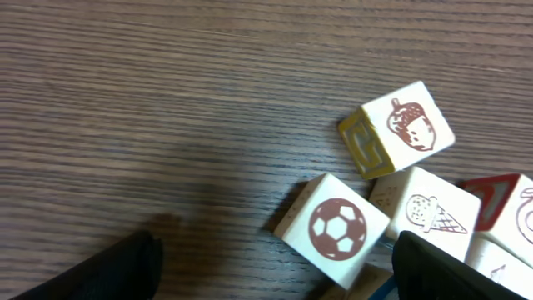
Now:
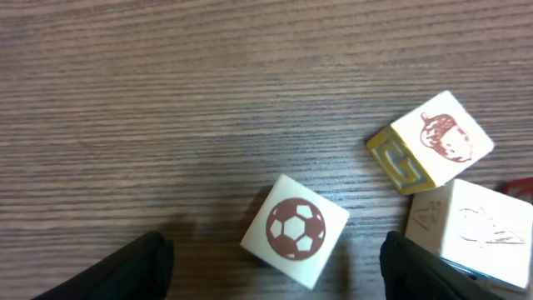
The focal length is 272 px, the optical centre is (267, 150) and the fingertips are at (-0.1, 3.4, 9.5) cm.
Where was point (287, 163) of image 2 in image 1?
[257, 134]
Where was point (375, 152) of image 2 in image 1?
[345, 135]
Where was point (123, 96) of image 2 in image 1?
[99, 42]
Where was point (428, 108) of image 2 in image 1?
[400, 95]
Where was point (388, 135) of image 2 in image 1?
[358, 117]
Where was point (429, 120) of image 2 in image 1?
[399, 106]
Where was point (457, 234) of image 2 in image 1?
[407, 218]
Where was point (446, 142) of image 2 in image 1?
[412, 129]
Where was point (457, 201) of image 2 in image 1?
[412, 187]
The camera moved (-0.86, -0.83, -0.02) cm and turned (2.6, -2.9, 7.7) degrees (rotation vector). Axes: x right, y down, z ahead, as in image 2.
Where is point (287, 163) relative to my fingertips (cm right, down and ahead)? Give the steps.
Same point in image 1: (257, 134)
Lens distortion: small, but the parallax is too slight for a reliable depth
Depth ~ 13.5 cm
Right of the camera = (x - centre x) * depth / focal length = (287 - 267) * 13.5 / 272 = 1.0 cm
Down from the camera = (y - centre y) * depth / focal length = (163 - 150) * 13.5 / 272 = 0.6 cm
From the fingertips = (right, down, depth) - fingertips = (1.0, 0.6, 13.5) - (-0.1, 3.4, 9.5) = (1.1, -2.8, 4.0) cm
Between the fingers? no
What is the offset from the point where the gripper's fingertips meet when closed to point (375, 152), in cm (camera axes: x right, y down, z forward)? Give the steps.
Same point in image 1: (345, 135)
Lens distortion: small
With the camera's turn undone = (345, 135) rotated by (-2.6, 2.9, -7.7) degrees = (358, 136)
Disparity in x = 358 - 375 = -17 px
Pixels from centre = 358 - 267 = 91 px
Depth = (focal length * move right - pixels from centre * move ahead) / disparity = (272 * (-0.86) - 91 * (-0.02)) / (-17) = (-233.92 - (-1.82)) / (-17) = -232.1 / (-17) = 13.7 cm
Right of the camera = (x - centre x) * depth / focal length = (375 - 267) * 13.7 / 272 = 5.4 cm
Down from the camera = (y - centre y) * depth / focal length = (152 - 150) * 13.7 / 272 = 0.1 cm
From the fingertips = (right, down, depth) - fingertips = (5.4, 0.1, 13.7) - (-0.1, 3.4, 9.5) = (5.5, -3.3, 4.2) cm
Between the fingers? no
